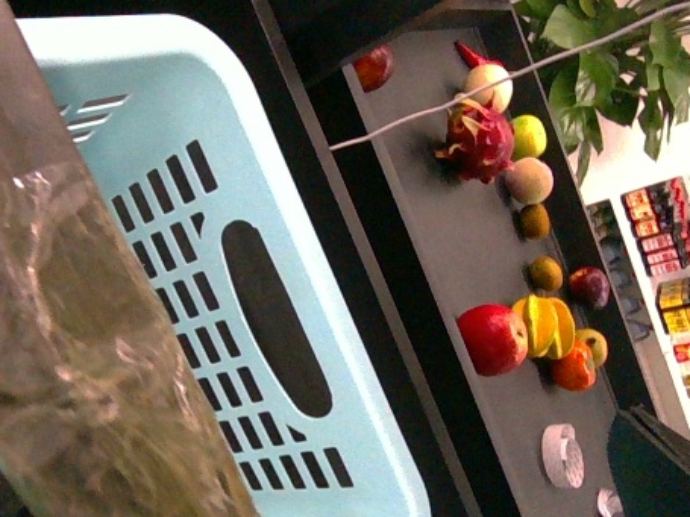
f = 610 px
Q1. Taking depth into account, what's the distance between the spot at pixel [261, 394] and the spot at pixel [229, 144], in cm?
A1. 13.6 centimeters

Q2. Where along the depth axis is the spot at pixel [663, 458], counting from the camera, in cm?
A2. 8.7 centimeters

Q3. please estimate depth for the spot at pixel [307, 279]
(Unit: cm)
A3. 29.3 centimeters

